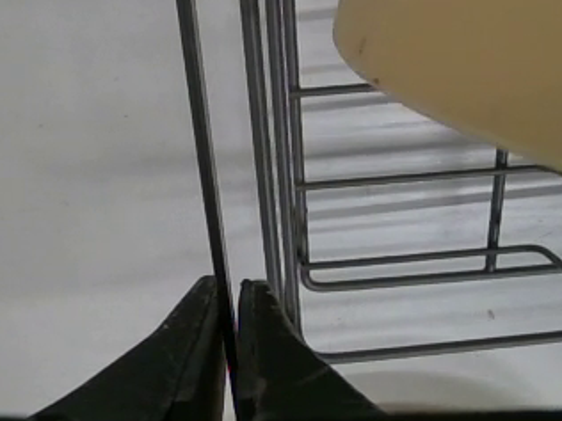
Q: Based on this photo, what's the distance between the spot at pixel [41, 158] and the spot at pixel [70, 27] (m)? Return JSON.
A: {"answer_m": 0.047}
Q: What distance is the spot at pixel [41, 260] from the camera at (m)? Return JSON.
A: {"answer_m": 0.249}
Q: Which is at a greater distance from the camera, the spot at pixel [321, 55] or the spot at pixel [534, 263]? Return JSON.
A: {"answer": "spot at pixel [534, 263]"}
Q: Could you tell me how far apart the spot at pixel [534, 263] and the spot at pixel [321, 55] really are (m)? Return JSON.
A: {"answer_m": 0.120}
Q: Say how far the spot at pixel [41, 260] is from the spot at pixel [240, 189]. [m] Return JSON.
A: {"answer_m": 0.078}
